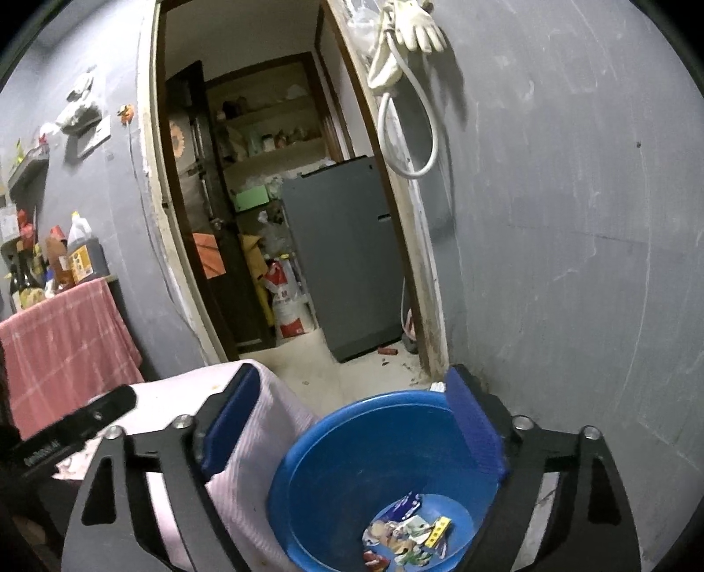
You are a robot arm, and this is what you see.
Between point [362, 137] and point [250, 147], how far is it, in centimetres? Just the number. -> 91.0
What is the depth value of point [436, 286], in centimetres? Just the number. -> 82.6
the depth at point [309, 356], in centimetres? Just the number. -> 143.1
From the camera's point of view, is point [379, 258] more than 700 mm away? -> Yes
